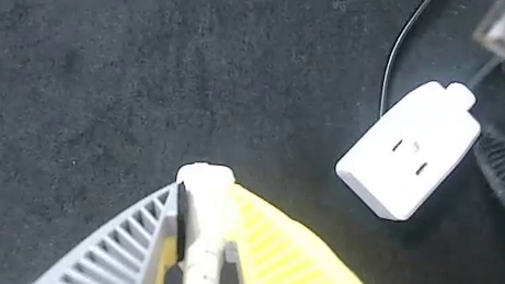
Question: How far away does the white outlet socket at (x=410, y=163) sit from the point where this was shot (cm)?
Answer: About 18.4 centimetres

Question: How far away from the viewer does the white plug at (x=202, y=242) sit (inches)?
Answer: About 5.0 inches

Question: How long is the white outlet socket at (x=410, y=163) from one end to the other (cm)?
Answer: About 6.1 centimetres

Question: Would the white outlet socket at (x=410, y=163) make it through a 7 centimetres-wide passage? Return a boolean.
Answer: True

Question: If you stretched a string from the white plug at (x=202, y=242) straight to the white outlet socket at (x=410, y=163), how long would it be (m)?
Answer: About 0.096 metres

